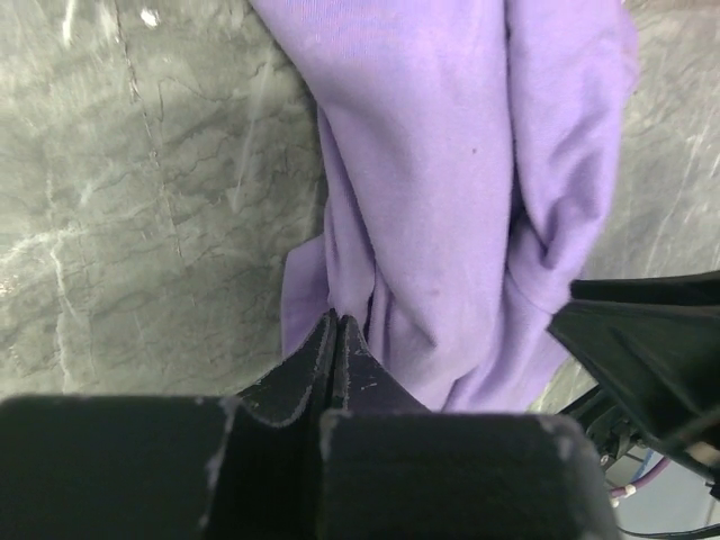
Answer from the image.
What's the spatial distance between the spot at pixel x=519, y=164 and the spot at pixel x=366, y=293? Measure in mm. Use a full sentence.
The distance separating the spot at pixel x=519, y=164 and the spot at pixel x=366, y=293 is roughly 76 millimeters.
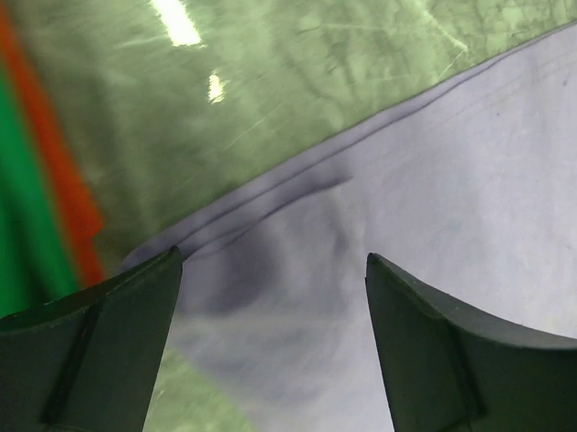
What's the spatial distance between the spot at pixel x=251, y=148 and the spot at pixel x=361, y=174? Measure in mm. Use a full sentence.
The distance separating the spot at pixel x=251, y=148 and the spot at pixel x=361, y=174 is roughly 58 millimeters.
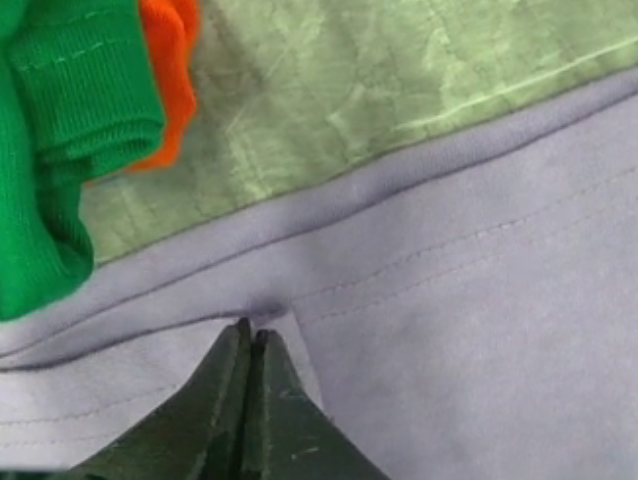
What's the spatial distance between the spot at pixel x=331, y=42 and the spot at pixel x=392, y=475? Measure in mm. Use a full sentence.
The distance separating the spot at pixel x=331, y=42 and the spot at pixel x=392, y=475 is roughly 97 millimeters.
